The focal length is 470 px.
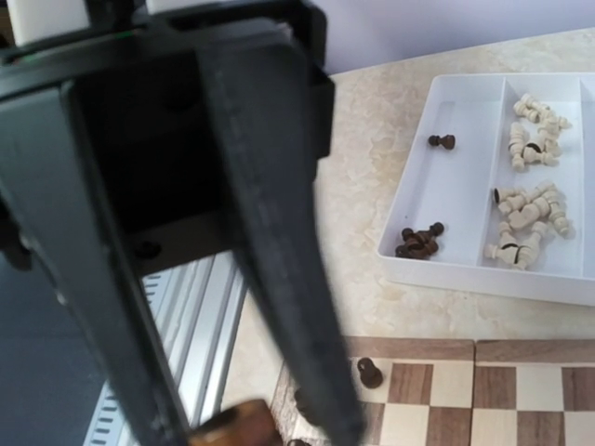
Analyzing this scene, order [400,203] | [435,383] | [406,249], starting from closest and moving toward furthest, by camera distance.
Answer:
1. [435,383]
2. [406,249]
3. [400,203]

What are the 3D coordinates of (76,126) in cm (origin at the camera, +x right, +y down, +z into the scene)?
(-3.9, -1.7, 8.0)

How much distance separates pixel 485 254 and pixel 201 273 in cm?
28.2

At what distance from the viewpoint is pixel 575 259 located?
353 millimetres

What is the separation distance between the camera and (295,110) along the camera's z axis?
88 mm

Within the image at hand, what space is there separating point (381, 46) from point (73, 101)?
0.654 meters

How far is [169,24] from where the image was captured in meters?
0.103

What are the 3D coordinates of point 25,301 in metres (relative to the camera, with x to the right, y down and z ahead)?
(-0.345, 0.101, 0.561)

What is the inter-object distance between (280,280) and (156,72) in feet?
0.148

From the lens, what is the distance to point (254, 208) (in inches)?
3.17

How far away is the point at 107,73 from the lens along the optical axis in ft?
0.267

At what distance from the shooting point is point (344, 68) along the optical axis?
0.703 metres

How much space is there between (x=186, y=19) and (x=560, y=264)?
1.171 feet

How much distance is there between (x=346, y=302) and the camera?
0.409 metres

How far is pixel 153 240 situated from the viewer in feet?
0.404

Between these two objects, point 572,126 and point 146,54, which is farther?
point 572,126

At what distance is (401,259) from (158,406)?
1.064 feet

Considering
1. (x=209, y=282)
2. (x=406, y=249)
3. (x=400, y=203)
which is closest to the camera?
(x=406, y=249)

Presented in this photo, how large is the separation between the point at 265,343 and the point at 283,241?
346mm

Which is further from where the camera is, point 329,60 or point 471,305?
point 329,60

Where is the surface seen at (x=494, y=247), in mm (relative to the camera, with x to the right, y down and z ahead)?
(168, 20, 377)

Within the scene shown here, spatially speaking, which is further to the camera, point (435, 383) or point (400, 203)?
point (400, 203)

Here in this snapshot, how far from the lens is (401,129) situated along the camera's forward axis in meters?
0.541
